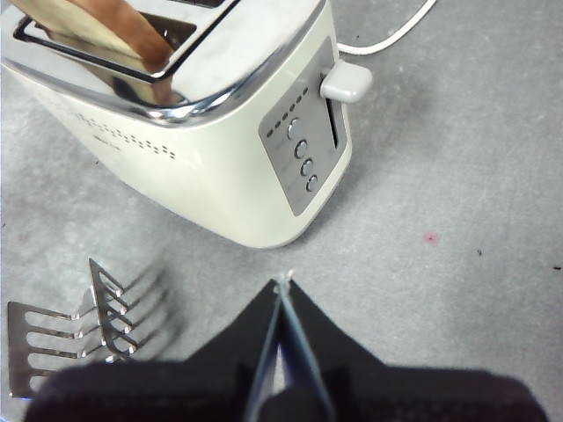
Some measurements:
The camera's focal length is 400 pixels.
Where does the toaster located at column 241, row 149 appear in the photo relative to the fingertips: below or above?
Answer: above
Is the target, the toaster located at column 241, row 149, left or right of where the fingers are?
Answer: left
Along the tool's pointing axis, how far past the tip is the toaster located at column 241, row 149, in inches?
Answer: 4 in
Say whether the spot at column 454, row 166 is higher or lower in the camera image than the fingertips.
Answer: higher
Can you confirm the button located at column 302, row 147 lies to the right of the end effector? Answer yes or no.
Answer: yes
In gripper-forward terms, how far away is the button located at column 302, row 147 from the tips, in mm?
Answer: 155 mm
